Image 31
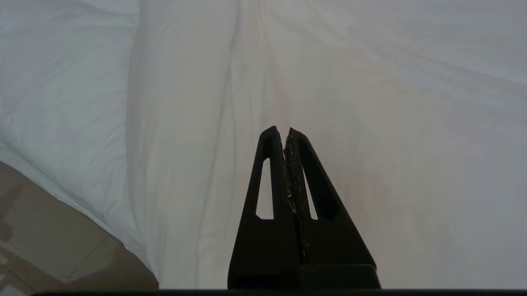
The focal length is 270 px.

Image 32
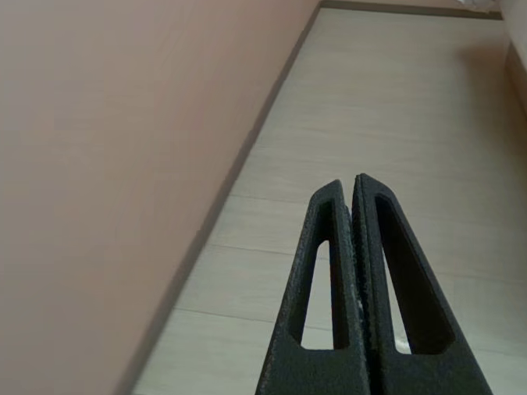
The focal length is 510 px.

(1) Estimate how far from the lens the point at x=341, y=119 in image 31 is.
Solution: 10.1 inches
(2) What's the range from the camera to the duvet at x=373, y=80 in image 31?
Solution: 11.1 inches
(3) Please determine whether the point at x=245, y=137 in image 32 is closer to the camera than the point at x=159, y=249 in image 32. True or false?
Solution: false
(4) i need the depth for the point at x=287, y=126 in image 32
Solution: 64.1 inches
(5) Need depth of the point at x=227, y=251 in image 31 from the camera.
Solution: 7.9 inches
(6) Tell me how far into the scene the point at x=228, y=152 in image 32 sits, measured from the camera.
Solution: 51.3 inches
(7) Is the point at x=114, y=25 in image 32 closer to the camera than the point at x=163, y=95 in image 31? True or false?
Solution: false
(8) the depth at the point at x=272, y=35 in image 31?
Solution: 11.6 inches
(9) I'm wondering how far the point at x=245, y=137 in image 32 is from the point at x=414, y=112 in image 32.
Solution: 24.0 inches
